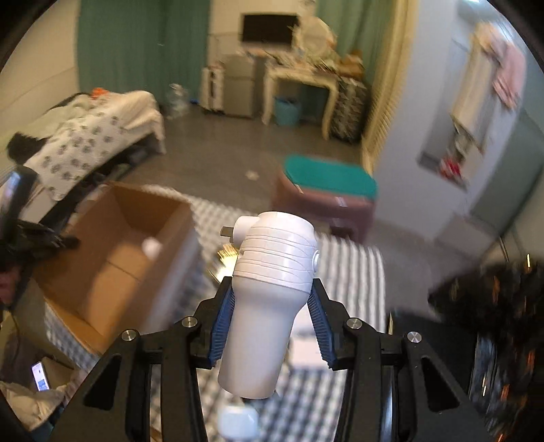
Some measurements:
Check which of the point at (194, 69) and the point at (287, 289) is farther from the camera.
The point at (194, 69).
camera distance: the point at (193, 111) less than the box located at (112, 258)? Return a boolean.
False
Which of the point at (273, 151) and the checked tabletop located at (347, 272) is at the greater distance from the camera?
The point at (273, 151).
